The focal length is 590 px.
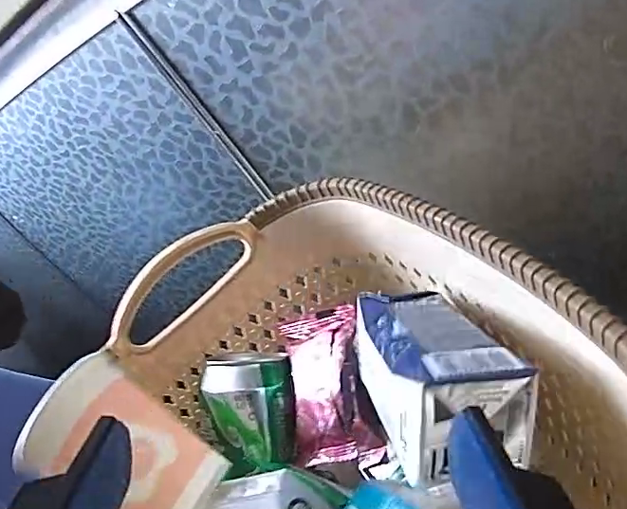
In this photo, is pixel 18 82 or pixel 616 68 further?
pixel 18 82

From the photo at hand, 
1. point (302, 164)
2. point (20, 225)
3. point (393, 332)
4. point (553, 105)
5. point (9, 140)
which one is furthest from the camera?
point (20, 225)

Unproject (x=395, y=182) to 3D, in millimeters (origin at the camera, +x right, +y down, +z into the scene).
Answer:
(53, -47, 376)

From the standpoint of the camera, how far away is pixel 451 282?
27.4cm

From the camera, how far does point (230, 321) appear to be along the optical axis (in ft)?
1.211

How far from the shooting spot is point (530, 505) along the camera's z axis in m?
0.084

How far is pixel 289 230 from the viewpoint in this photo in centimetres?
35.7

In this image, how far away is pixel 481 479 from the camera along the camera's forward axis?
99 mm

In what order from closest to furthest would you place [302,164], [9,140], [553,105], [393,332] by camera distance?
[393,332] → [553,105] → [302,164] → [9,140]

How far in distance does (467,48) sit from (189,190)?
25.8cm

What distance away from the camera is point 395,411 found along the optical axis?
218 millimetres

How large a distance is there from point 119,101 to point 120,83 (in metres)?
0.019

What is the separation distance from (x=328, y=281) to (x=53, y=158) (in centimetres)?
29.8

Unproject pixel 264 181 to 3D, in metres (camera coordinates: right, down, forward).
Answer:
(-0.036, -0.053, 0.421)

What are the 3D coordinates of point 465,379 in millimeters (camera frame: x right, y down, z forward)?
(53, 43, 195)

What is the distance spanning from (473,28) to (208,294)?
0.225 meters

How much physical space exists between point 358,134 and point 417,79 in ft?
0.198

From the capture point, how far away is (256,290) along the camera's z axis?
0.367 metres

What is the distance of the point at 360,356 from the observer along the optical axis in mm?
279

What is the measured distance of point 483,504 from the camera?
0.096 m

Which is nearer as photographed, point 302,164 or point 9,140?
point 302,164

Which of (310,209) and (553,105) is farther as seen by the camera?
(310,209)

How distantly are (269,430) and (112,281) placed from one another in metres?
0.399
